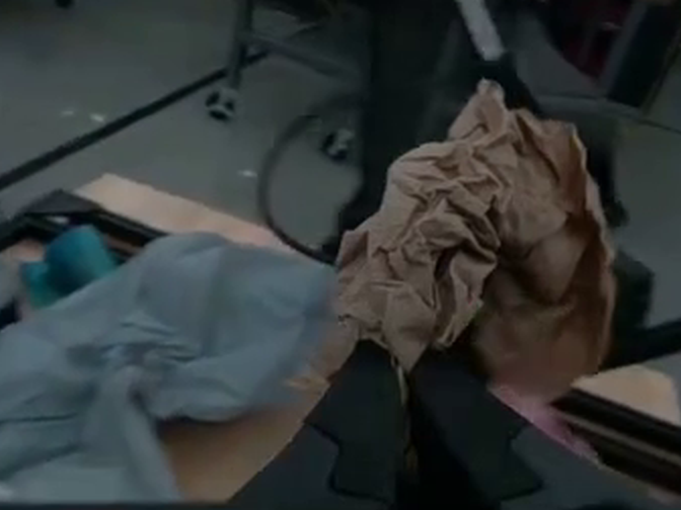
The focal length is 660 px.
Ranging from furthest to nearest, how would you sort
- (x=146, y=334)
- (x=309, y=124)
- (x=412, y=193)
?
(x=309, y=124) > (x=146, y=334) > (x=412, y=193)

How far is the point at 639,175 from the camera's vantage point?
3.43 metres

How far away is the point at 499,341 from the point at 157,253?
463 mm

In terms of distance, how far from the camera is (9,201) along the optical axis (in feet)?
6.69

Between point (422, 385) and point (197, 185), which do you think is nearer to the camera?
point (422, 385)

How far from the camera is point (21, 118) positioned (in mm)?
2528

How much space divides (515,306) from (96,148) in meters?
2.54

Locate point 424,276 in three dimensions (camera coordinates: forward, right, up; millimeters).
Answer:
(105, 14, -3)

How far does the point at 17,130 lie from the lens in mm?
2427

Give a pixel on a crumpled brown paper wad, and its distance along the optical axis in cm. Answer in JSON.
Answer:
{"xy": [477, 243], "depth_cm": 10.8}

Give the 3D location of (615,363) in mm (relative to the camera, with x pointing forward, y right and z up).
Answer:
(571, 241, -95)

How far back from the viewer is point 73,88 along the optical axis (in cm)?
285.3

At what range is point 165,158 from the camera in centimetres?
250.3

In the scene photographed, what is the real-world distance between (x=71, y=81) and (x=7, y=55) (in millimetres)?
384

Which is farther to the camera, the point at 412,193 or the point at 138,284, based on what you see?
the point at 138,284

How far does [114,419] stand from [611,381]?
52.4 cm

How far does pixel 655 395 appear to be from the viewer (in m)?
0.71

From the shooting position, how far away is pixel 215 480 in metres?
0.50
